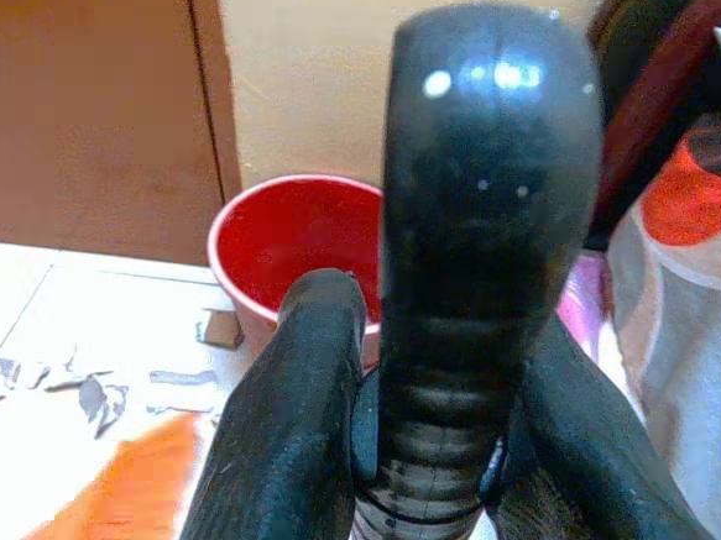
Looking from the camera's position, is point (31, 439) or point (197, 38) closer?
point (197, 38)

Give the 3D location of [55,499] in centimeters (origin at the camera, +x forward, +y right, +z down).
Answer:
(69.9, -41.4, 31.2)

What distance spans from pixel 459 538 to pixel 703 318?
412 millimetres

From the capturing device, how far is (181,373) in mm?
826

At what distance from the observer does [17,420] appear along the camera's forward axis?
76.2 cm

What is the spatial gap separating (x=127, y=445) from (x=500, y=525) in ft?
2.459

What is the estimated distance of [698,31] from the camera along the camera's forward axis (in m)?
0.414

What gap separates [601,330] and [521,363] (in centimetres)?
52.4

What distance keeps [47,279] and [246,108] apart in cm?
53.4

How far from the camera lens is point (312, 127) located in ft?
2.231

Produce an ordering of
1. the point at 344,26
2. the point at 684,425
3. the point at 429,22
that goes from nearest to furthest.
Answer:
the point at 429,22
the point at 684,425
the point at 344,26

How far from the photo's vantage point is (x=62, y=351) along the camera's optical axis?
830 millimetres

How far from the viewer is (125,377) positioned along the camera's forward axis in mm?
814

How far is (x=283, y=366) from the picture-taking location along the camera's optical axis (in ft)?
0.215

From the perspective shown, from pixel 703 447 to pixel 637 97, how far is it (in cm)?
31.6

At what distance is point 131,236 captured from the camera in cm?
90.1

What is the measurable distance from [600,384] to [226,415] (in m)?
0.048

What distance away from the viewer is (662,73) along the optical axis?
44.6 centimetres

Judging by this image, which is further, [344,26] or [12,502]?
[12,502]

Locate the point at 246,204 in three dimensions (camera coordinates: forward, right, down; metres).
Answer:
(0.702, -0.157, -0.092)

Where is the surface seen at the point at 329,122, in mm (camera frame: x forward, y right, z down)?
(669, -40, -198)

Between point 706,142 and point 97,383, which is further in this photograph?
point 97,383

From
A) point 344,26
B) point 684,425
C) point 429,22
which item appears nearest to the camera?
point 429,22
